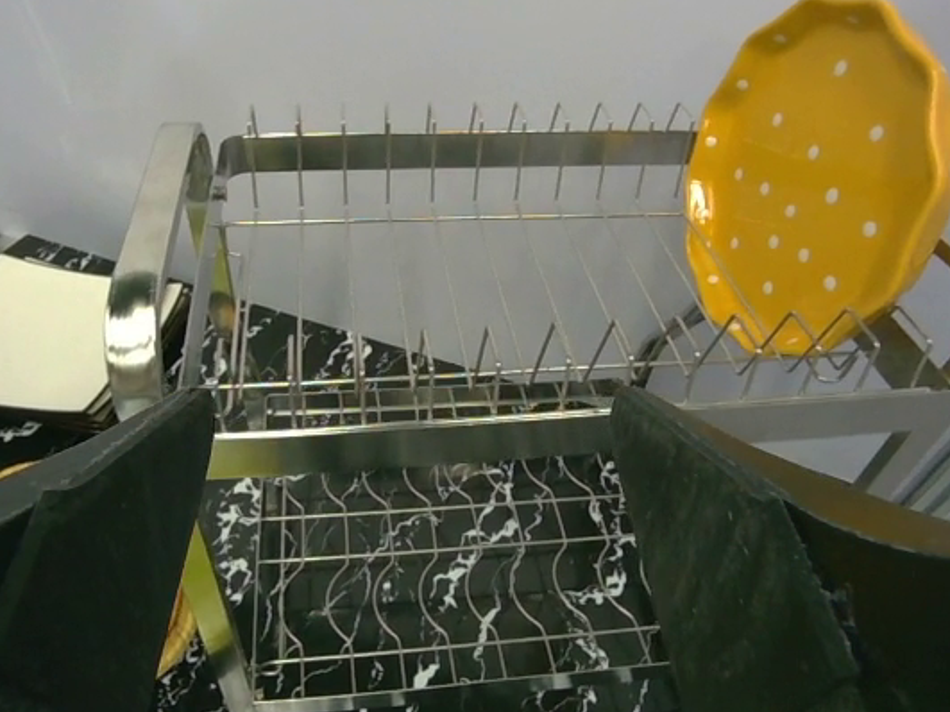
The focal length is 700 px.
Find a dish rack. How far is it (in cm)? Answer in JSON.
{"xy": [496, 271], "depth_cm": 71.9}
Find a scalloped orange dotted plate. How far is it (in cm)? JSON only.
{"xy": [827, 152], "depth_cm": 36.9}
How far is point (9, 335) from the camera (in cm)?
75.2
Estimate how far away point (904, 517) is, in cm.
7.9
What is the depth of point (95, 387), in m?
0.705
